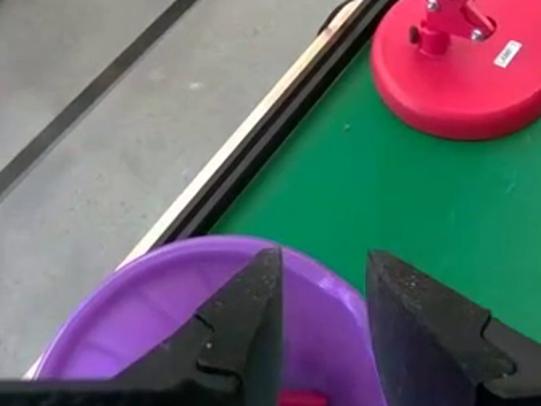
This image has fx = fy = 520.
* **farther target (the purple cup at pixel (x=168, y=306), point (x=108, y=49)):** Point (x=108, y=49).
* **farther target (point (x=16, y=289), point (x=437, y=237)):** Point (x=16, y=289).
* **farther target (point (x=179, y=128), point (x=118, y=13)):** Point (x=118, y=13).
* **point (x=438, y=205) z-depth:** 37.3 cm.
